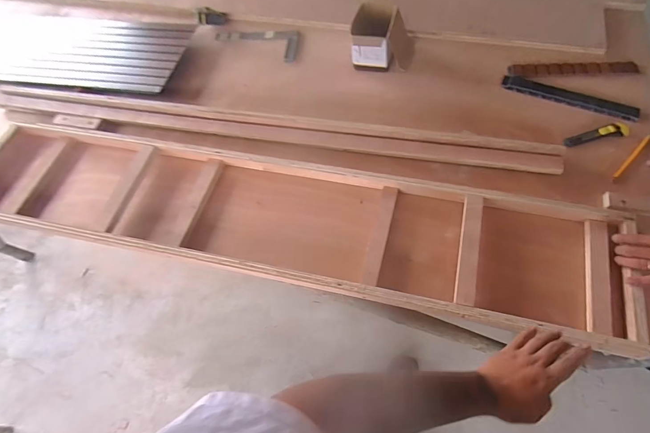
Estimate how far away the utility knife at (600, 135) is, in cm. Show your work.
Edge pixels: (563, 141), (628, 127)
Actual span parallel to the image plane ≈ 14.5 cm
Span in pixels = √((628 - 563)² + (141 - 127)²) = 66 px
Focal length ≈ 350 px
Distance from the camera = focal length × actual span / span in pixels = 350 × 14.5 / 66 = 76.9 cm
